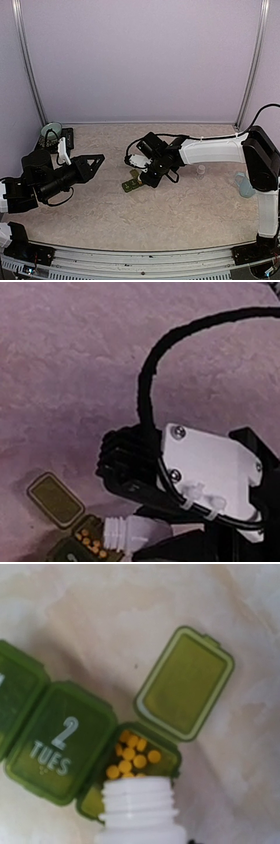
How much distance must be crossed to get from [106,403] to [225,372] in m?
0.203

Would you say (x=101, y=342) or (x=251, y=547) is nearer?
(x=251, y=547)

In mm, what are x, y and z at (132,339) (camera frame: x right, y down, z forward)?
(-9, -93, 554)

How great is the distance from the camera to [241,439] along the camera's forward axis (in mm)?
293

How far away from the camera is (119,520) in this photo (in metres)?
0.336

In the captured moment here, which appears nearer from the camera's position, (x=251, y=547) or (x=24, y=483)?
(x=251, y=547)

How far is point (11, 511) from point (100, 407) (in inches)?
5.92

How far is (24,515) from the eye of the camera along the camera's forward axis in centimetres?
35.7

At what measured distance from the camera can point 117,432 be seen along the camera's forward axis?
0.809 feet

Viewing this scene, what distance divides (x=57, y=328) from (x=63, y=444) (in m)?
0.145

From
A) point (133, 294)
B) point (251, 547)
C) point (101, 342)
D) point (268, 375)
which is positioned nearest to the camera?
point (251, 547)

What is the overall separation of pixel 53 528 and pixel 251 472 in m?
0.166

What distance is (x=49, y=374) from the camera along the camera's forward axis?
45.7 cm

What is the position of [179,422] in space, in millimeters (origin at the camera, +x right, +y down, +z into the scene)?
(41, 1, 511)

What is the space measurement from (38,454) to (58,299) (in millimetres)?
209

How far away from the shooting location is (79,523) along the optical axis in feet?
1.159

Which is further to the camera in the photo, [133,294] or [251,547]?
[133,294]

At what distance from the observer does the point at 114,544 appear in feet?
1.090

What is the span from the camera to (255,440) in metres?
0.296

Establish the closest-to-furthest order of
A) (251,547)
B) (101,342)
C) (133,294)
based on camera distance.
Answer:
(251,547) → (101,342) → (133,294)

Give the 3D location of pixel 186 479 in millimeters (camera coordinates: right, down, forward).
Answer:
(22, 28, 236)

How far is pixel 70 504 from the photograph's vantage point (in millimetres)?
358

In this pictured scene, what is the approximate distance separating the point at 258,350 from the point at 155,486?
51.0 cm
